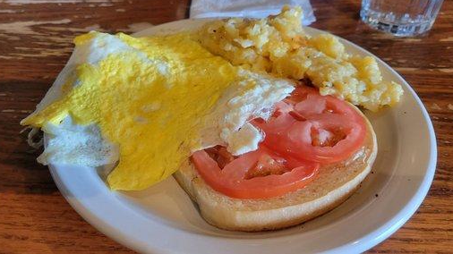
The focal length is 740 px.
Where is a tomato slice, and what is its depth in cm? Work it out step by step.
Pixel: (254, 173)
Opposite edges: (196, 168), (314, 176)
Size in the image = √((314 − 196)² + (176 − 168)²) = 118 px
Real size ≈ 6.7 cm
Distance = focal length × real size ÷ size in the image = 740 × 6.7 ÷ 118 = 42.0 cm
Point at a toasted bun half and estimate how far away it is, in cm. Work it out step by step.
Pixel: (286, 203)
Opposite edges: (200, 212), (369, 171)
Size in the image = √((369 − 200)² + (212 − 171)²) = 174 px
Real size ≈ 9.7 cm
Distance = focal length × real size ÷ size in the image = 740 × 9.7 ÷ 174 = 41.3 cm
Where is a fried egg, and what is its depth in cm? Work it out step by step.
Pixel: (150, 106)
Opposite edges: (21, 122), (293, 88)
Size in the image = √((293 − 21)² + (122 − 88)²) = 274 px
Real size ≈ 16.8 cm
Distance = focal length × real size ÷ size in the image = 740 × 16.8 ÷ 274 = 45.4 cm
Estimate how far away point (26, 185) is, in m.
0.447
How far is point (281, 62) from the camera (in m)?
0.477
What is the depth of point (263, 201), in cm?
41.0
